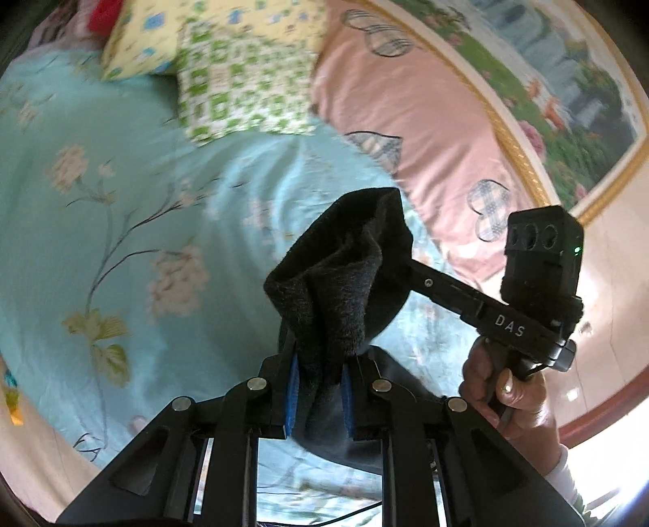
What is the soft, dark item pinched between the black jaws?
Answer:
A dark piece of fabric
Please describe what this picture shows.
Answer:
A black two-fingered gripper holds a dark piece of fabric above a bed, while a person's hand grips a black device on the right.
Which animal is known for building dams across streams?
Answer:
The beaver is known for building dams across streams.
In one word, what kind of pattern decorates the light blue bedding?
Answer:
Floral
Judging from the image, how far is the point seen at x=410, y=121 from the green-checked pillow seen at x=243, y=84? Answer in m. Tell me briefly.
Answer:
Close to 0.420 m.
